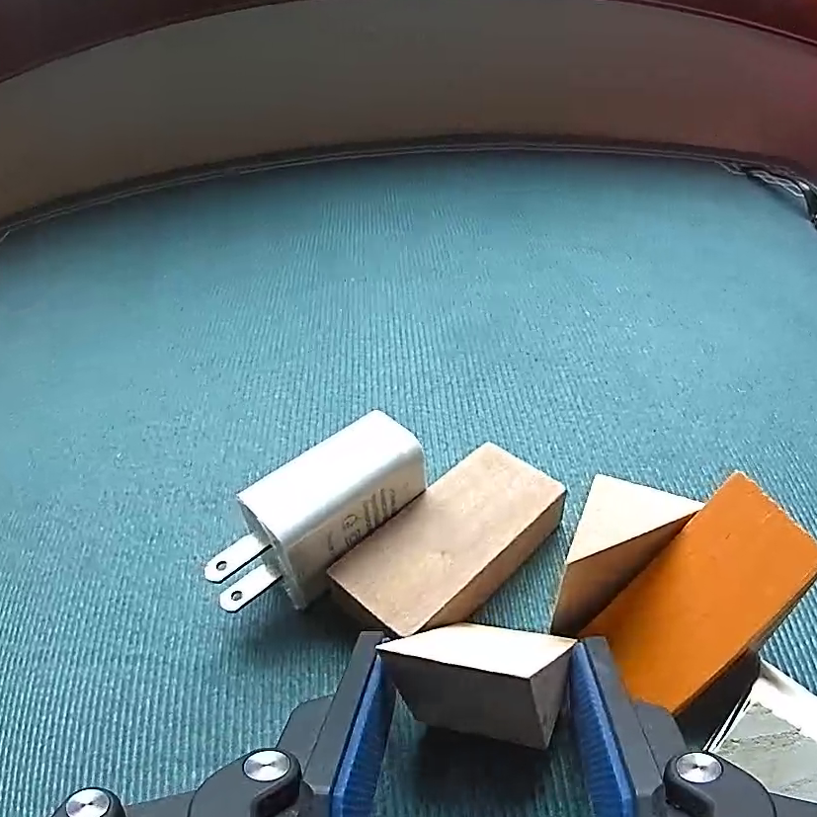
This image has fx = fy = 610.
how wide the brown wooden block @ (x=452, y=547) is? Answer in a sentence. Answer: Measured across, the brown wooden block @ (x=452, y=547) comes to 3.0 centimeters.
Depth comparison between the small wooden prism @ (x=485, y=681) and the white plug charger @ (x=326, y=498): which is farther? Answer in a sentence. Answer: Ranking the small wooden prism @ (x=485, y=681) and the white plug charger @ (x=326, y=498) by depth, the farther comes out as the white plug charger.
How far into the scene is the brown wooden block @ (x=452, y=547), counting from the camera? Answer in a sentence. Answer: Seen from the camera, the brown wooden block @ (x=452, y=547) lies at a depth of 14.3 centimeters.
